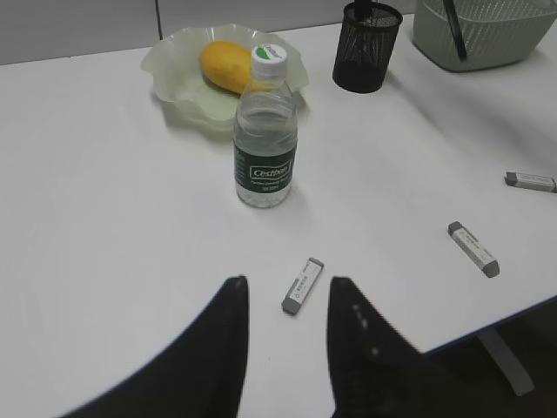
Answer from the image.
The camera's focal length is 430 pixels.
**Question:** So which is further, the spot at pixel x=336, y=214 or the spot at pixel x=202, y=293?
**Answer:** The spot at pixel x=336, y=214

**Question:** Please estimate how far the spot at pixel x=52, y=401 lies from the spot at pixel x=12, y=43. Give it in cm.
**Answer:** Roughly 48.5 cm

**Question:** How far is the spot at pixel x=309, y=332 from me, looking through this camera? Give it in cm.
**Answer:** Roughly 36.7 cm

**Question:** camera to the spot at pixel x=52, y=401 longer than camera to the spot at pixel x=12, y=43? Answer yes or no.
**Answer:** No

